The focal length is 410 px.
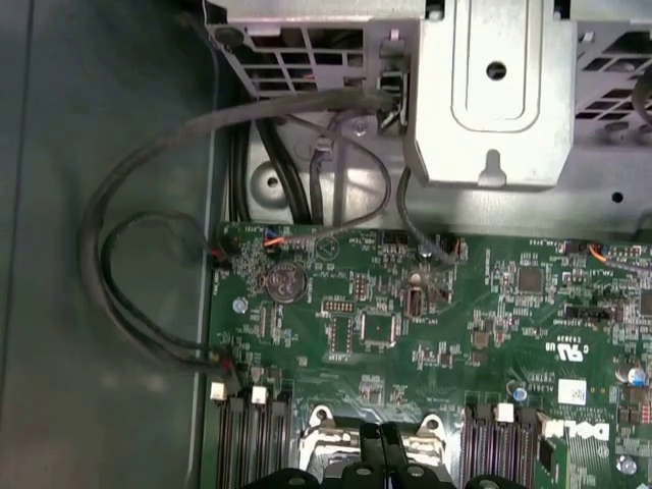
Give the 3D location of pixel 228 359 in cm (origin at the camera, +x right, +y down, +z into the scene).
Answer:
(-4.7, 5.3, 19.4)

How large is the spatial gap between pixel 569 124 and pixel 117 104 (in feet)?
0.469

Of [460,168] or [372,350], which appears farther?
[372,350]

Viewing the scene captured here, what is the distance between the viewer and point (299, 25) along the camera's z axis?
0.454 ft

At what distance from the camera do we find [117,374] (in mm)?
140

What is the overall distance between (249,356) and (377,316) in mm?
70

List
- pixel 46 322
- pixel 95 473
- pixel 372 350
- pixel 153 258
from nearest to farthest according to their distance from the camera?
pixel 46 322 → pixel 95 473 → pixel 153 258 → pixel 372 350

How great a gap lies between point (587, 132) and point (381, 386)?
171 mm

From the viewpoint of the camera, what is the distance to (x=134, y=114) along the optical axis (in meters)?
0.141

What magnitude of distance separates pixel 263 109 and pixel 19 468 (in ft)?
0.385

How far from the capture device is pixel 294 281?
8.04 inches

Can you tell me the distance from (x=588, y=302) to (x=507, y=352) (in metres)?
0.046

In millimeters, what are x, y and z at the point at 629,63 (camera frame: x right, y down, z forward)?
(112, -69, 149)

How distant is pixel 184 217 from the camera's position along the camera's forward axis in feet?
0.534

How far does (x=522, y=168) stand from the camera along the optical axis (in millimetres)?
123

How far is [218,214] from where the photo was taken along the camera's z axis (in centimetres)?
22.2

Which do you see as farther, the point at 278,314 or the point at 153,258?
the point at 278,314

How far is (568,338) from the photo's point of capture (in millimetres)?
197

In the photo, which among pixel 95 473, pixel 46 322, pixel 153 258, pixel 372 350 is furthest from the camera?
pixel 372 350

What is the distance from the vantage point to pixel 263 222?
231 mm

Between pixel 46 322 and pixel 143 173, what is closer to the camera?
pixel 46 322

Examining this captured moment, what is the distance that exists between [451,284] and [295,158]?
11.0cm

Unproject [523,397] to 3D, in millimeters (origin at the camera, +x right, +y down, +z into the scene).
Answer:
(93, 71, 191)
